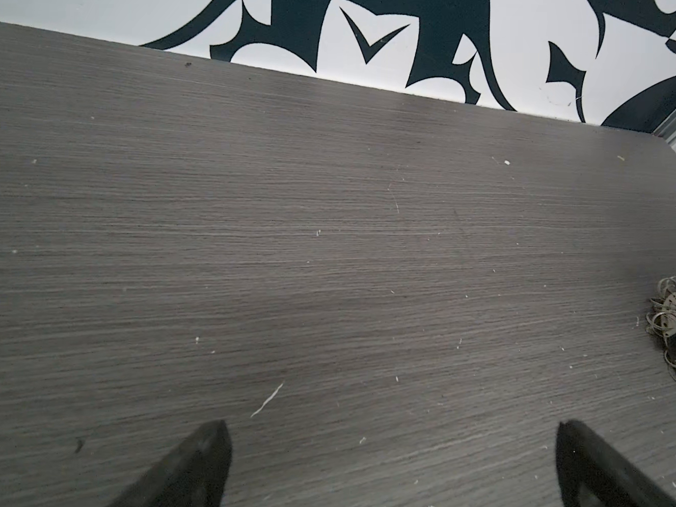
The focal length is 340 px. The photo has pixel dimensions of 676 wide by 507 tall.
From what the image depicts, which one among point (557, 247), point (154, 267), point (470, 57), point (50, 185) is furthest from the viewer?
point (470, 57)

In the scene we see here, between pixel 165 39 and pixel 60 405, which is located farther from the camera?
pixel 165 39

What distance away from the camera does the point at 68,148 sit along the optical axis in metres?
0.294

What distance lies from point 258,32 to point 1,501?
1.352 ft

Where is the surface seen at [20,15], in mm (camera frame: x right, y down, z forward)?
(-306, -219, 382)

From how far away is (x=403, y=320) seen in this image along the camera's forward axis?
258 mm

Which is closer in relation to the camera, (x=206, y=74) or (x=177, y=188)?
(x=177, y=188)

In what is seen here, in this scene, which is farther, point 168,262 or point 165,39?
point 165,39

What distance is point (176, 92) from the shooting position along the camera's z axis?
35.2 cm

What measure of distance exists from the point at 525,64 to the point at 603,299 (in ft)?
1.094

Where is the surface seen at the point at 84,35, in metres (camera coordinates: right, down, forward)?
(-0.259, -0.212, 0.395)

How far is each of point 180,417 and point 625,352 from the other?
0.351 meters

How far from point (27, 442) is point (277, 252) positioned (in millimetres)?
158

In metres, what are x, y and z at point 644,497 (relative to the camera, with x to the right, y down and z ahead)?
(0.060, 0.045, 0.059)

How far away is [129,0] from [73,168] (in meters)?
0.202

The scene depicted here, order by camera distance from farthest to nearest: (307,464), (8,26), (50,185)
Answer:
(8,26), (50,185), (307,464)

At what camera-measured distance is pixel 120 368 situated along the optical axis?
0.704ft

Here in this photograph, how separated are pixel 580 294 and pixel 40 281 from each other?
41.8cm

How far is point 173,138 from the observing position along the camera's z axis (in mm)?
319

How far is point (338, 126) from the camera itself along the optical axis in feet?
1.221

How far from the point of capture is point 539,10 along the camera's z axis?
400 mm

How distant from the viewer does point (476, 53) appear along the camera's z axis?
0.437 m

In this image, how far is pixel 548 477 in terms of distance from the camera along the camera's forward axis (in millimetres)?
211
